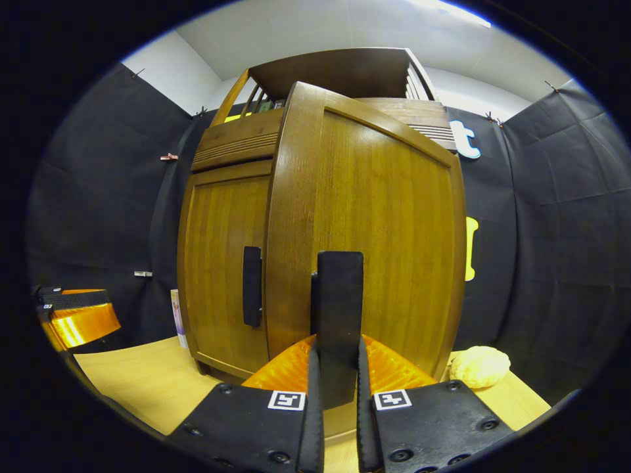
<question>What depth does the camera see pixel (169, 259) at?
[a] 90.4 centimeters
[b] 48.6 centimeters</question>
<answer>a</answer>
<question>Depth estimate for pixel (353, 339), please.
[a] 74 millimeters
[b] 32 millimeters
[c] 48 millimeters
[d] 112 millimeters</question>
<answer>d</answer>
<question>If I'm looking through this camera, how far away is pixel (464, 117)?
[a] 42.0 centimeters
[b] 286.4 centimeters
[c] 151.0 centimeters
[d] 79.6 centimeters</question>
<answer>d</answer>
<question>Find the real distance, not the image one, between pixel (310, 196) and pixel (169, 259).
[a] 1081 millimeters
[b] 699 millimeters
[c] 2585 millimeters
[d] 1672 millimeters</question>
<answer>a</answer>
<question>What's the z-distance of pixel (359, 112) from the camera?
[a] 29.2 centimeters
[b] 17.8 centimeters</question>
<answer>b</answer>
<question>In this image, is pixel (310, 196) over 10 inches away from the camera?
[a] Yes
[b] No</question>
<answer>b</answer>
